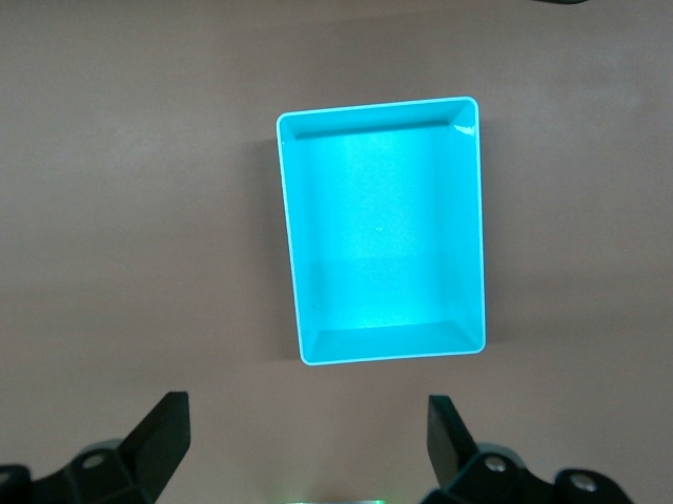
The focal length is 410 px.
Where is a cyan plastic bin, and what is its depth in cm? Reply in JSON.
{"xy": [382, 183], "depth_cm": 60.5}
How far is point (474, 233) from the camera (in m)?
0.53
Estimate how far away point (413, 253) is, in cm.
62.0
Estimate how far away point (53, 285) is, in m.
0.64
